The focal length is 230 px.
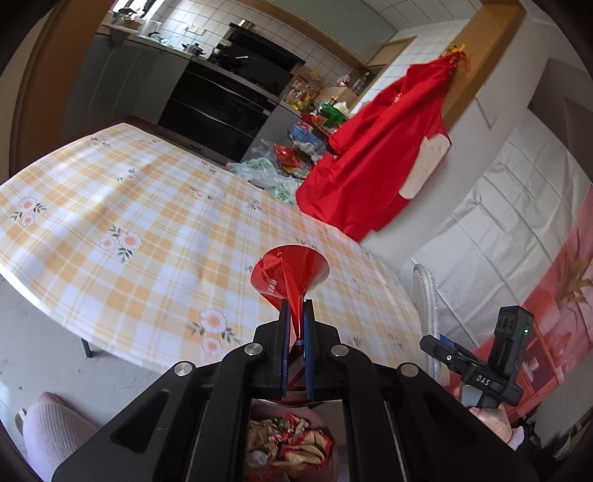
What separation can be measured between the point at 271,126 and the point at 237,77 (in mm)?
548

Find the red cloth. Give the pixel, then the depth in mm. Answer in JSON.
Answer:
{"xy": [370, 159], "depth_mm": 682}

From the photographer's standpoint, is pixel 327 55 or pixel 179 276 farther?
pixel 327 55

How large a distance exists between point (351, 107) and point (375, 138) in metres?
1.157

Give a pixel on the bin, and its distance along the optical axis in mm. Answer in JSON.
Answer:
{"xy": [292, 441], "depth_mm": 296}

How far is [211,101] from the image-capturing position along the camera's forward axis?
1570mm

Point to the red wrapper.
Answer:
(289, 276)

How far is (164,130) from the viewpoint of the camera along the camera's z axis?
63.89 inches

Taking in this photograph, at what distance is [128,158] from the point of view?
39.6cm

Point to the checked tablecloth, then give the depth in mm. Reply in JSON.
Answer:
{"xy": [148, 207], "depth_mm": 343}

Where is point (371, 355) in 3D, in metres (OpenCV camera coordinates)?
(0.161, 0.228, 0.421)

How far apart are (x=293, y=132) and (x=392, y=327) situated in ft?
4.419

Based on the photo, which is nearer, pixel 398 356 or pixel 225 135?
pixel 398 356

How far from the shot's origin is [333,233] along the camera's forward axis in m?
0.807

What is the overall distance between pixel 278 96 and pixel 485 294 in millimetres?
2383

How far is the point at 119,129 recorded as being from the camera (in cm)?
44.8

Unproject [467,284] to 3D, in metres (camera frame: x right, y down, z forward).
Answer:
(0.769, 0.172, 0.796)

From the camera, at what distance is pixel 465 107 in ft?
1.835

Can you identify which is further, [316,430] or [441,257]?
[441,257]

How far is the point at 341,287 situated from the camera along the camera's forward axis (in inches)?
21.87

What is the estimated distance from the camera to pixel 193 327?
25.2 cm
